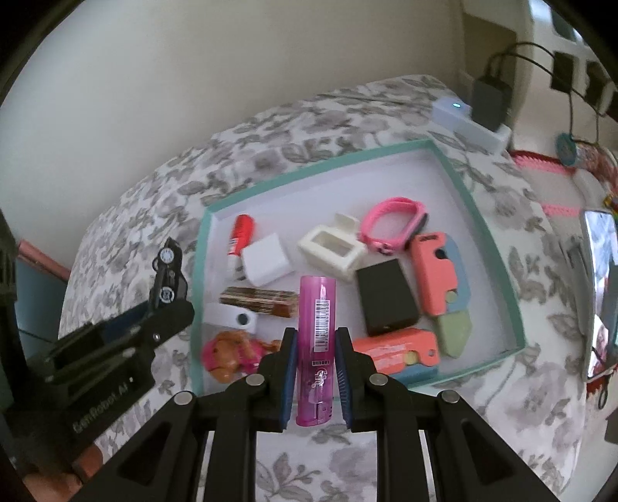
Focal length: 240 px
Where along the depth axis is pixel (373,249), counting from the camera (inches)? 8 in.
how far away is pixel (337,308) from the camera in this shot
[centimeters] 20 cm.
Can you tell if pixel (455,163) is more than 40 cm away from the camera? Nope.
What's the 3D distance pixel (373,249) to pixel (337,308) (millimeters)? 63 mm.
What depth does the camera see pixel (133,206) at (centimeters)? 46 cm.
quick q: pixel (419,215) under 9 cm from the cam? Nope.
